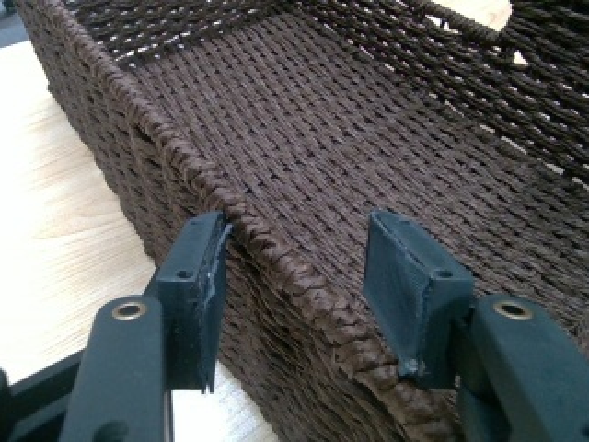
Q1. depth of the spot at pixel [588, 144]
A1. The spot at pixel [588, 144] sits about 270mm away.

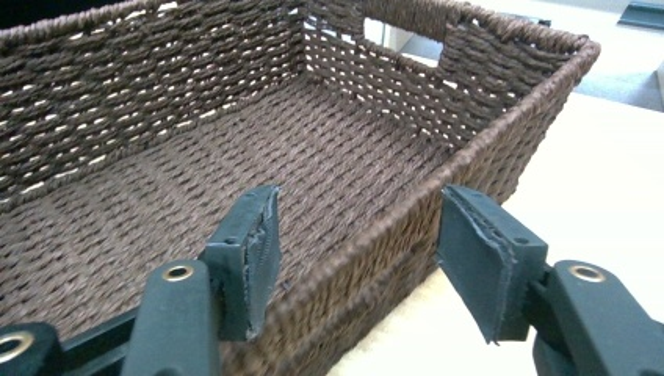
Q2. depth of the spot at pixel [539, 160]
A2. The spot at pixel [539, 160] sits about 303mm away.

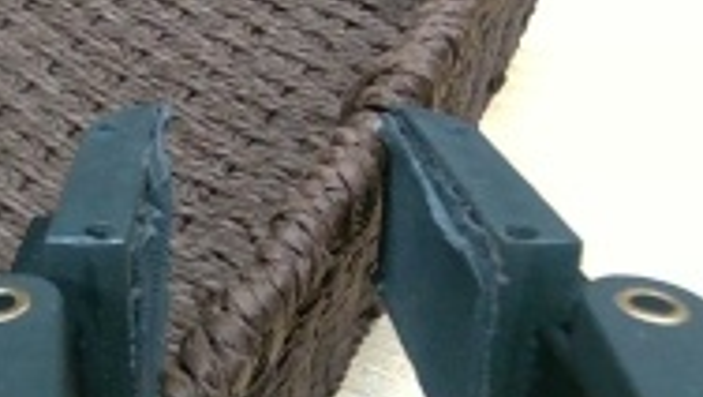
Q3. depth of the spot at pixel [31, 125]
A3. The spot at pixel [31, 125] sits about 238mm away.

